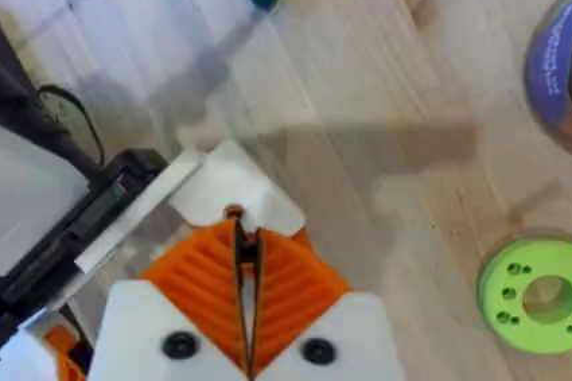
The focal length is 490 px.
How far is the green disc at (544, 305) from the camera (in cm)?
37.3
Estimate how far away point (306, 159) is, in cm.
38.8
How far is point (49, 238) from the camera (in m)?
0.212
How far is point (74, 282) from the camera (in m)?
0.237
